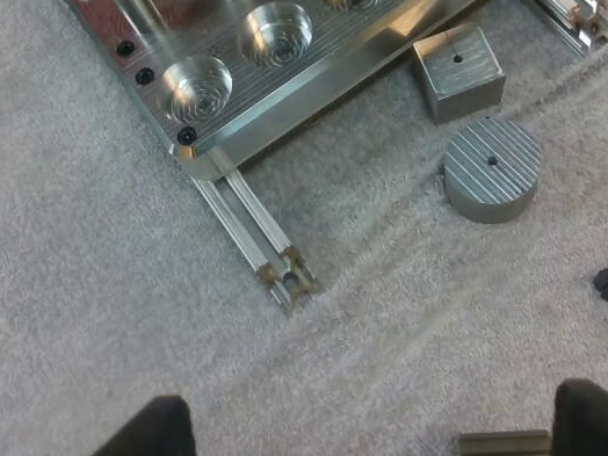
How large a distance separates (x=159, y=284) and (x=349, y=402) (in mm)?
126

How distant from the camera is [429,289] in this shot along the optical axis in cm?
37.5

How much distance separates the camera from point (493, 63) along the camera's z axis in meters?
0.38

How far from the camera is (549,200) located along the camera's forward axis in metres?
0.38

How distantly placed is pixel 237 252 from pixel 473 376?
0.479 ft

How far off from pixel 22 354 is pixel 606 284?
0.32 meters

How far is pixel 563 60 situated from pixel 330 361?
219 mm

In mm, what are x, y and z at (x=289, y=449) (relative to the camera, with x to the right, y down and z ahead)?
(-7, 112, 361)

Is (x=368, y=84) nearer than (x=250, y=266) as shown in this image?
No

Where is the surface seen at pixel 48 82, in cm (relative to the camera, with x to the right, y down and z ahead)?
(-16.4, -9.3, 46.6)

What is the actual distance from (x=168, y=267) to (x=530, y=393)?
207 millimetres

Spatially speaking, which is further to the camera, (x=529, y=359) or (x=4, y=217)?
(x=4, y=217)

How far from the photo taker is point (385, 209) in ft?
1.29

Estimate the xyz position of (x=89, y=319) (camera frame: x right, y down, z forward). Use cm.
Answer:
(-11.9, 5.1, 40.5)

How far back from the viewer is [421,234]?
15.18 inches

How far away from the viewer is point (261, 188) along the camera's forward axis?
0.41m

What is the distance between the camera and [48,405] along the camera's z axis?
1.289ft

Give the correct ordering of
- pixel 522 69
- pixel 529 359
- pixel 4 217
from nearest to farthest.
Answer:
pixel 529 359
pixel 522 69
pixel 4 217

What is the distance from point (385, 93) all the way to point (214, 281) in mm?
150

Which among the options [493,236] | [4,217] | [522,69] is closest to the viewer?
[493,236]

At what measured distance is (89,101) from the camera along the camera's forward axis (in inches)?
17.93

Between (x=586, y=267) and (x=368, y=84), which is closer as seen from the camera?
(x=586, y=267)

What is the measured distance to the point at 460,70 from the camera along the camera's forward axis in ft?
1.26
